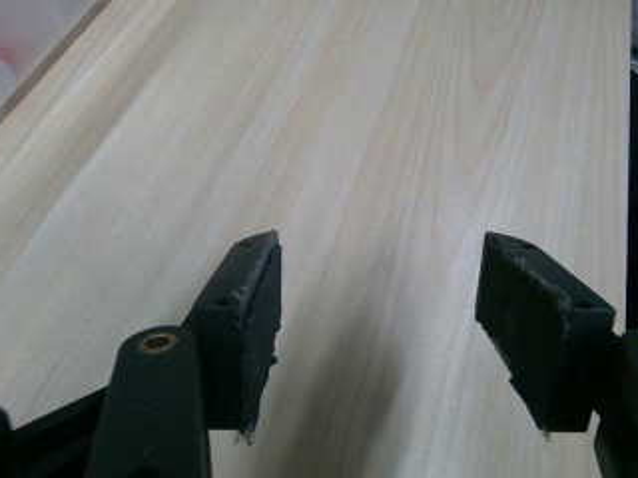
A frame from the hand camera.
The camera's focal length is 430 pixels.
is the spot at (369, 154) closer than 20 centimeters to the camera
yes

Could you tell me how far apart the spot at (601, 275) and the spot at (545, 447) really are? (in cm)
6.6

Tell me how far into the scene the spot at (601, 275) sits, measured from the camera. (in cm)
15.2

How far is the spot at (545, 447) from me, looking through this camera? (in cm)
12.8

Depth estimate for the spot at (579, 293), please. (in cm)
6.8

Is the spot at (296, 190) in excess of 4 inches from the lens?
yes

